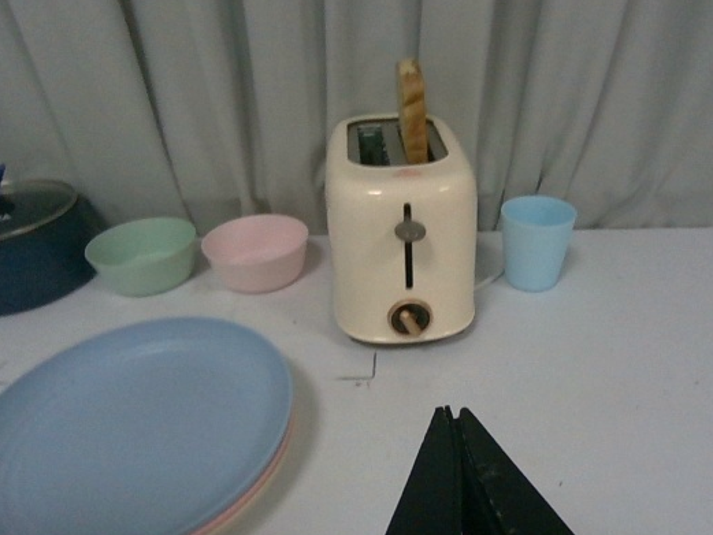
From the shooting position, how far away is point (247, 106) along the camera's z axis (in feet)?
2.04

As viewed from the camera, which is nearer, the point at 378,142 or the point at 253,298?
the point at 378,142

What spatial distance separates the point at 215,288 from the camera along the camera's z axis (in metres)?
0.63

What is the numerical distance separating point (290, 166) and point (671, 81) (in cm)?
42.8

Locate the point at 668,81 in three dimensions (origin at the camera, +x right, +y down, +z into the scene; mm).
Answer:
(337, -201, 578)

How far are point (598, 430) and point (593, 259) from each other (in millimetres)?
279

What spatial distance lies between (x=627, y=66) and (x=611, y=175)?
12.6 centimetres

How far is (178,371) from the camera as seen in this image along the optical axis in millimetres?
479

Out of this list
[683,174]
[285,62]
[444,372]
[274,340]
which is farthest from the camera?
[683,174]

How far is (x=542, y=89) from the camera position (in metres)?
0.58

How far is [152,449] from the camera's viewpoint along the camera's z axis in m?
0.41

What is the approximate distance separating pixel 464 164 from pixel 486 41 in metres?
0.17

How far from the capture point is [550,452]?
1.265 feet

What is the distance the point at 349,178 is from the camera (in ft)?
1.45

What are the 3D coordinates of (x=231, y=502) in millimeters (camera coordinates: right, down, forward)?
(-77, 146, 333)

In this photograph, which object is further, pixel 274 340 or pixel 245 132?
pixel 245 132

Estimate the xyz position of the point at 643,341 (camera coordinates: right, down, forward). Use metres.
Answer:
(0.270, 0.069, 0.493)

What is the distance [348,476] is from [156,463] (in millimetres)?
140

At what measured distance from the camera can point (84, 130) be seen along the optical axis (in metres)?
0.63

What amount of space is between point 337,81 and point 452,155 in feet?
0.59

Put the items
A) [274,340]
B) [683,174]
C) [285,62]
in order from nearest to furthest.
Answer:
1. [274,340]
2. [285,62]
3. [683,174]

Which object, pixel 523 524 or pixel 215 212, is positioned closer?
pixel 523 524

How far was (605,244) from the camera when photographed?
656mm
